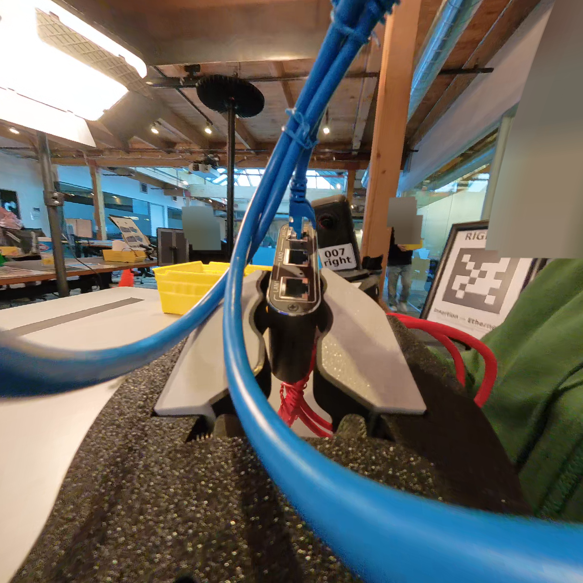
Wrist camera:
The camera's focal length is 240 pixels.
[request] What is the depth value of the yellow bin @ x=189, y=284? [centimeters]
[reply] 53.5 cm.
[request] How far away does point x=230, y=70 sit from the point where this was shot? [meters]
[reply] 3.235 m.
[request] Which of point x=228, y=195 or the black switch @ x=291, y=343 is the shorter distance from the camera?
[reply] The black switch @ x=291, y=343.
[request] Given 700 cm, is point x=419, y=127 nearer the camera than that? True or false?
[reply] True.
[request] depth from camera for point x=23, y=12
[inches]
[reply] 15.5 in.
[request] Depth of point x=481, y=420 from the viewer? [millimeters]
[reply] 60 mm.
